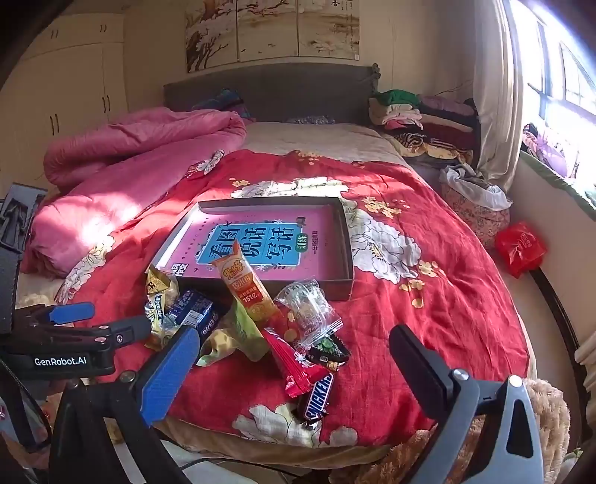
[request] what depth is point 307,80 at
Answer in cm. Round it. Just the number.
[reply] 159
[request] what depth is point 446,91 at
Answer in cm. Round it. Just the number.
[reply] 138
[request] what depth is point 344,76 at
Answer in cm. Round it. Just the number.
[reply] 153
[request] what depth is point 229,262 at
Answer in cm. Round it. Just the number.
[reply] 25
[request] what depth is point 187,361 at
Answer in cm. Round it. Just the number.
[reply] 10
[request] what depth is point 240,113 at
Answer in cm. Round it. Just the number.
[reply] 176
